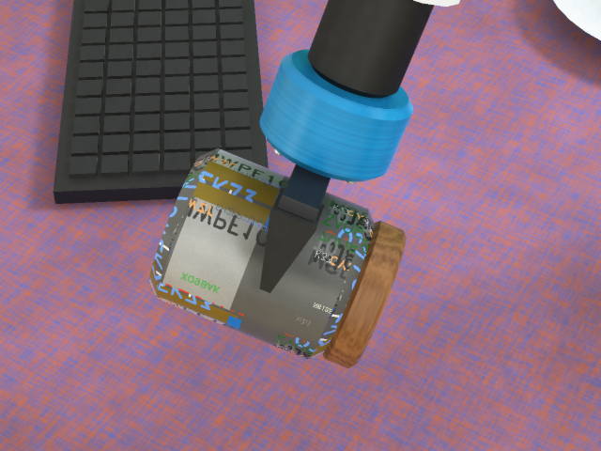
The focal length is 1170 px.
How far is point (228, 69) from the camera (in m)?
0.780
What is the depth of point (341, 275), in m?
0.489
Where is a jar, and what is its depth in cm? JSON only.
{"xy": [231, 254], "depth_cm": 48.9}
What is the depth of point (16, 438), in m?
0.589
